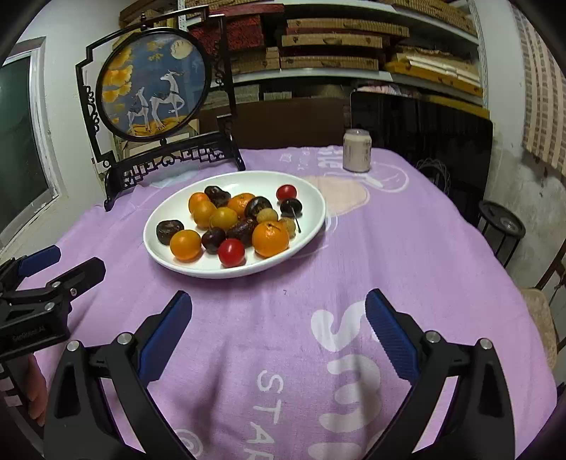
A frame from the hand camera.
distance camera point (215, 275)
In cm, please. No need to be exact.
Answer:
It's 19cm away.
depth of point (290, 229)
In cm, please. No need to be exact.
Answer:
Approximately 26cm.
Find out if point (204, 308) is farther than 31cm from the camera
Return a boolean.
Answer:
False
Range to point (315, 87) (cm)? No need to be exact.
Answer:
102cm.
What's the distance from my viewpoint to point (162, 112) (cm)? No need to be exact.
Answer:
Depth: 42cm.
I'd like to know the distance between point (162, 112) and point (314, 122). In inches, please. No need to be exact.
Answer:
roughly 33in
